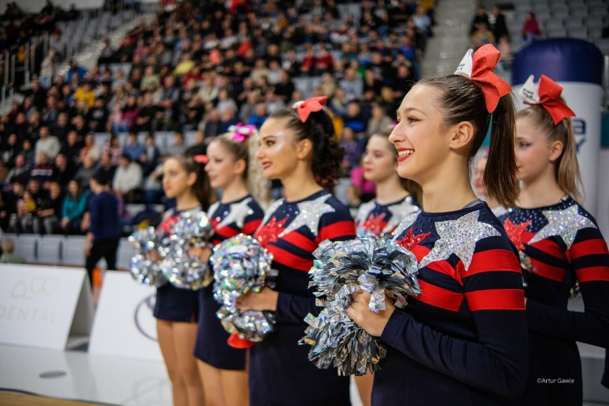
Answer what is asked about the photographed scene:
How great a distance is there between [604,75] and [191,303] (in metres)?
3.13

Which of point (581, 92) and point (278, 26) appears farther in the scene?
point (278, 26)

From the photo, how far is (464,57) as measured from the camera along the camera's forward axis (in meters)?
1.29

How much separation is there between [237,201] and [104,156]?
685 cm

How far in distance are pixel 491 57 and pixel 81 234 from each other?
7.64 meters

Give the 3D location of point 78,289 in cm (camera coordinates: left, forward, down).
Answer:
(190, 449, 73)

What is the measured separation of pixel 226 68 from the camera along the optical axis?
984 centimetres

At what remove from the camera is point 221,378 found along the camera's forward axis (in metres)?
2.22

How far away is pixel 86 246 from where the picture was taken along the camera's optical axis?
6.32 meters

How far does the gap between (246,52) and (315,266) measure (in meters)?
9.64

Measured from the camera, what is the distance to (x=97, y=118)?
10.3 m

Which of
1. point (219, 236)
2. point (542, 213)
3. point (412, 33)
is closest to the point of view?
point (542, 213)

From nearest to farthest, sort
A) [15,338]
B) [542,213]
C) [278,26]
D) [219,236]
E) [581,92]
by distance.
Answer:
[542,213] < [219,236] < [581,92] < [15,338] < [278,26]

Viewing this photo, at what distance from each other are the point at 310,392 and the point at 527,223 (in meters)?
0.87

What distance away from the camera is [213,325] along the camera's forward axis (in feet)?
7.52

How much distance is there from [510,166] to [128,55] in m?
11.9

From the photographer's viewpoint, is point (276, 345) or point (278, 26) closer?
point (276, 345)

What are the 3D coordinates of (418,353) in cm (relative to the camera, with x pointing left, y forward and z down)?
(-22, 105, 29)

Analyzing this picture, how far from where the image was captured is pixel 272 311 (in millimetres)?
1766

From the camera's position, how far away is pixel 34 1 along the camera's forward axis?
7.39m

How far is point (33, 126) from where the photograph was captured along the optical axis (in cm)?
928

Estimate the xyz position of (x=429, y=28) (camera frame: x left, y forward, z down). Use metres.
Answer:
(-2.26, 9.69, -3.16)
